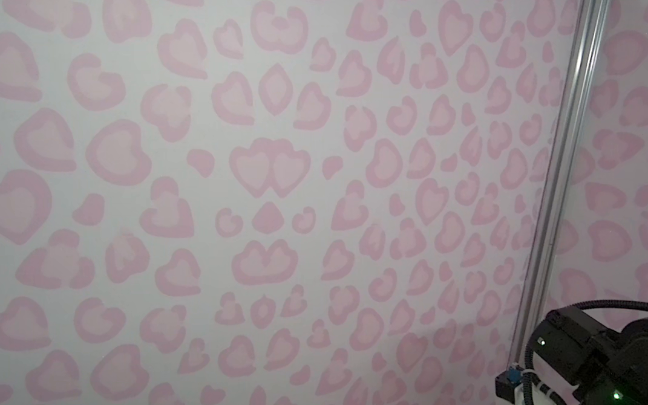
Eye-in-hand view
Say the depth of the point at (47, 6). Round it.
40cm
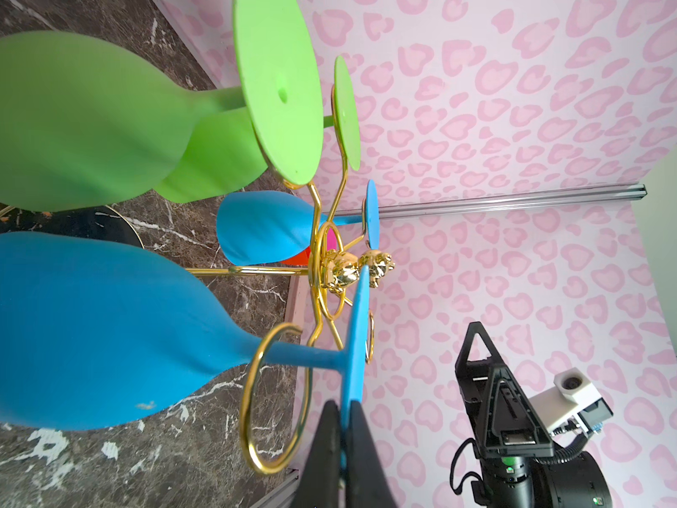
Say the depth of the point at (601, 384). Round it.
69cm
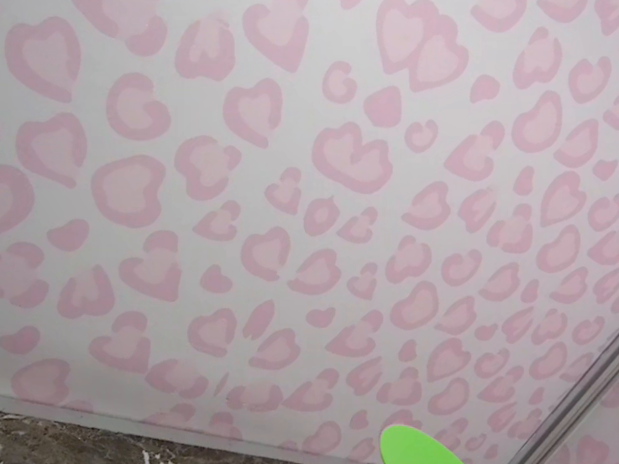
Say the depth of the point at (263, 48). Round it.
53cm
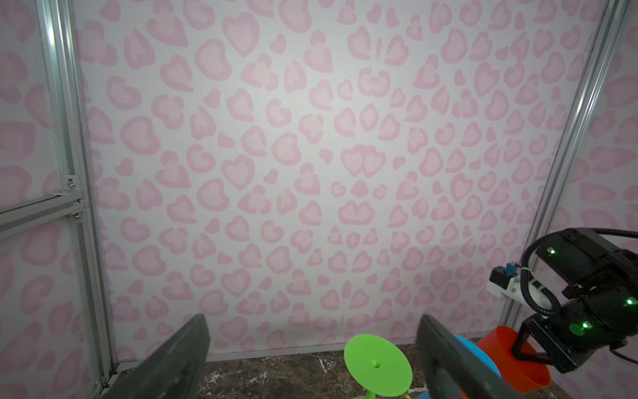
Say the depth of the point at (212, 91). Round it.
47cm
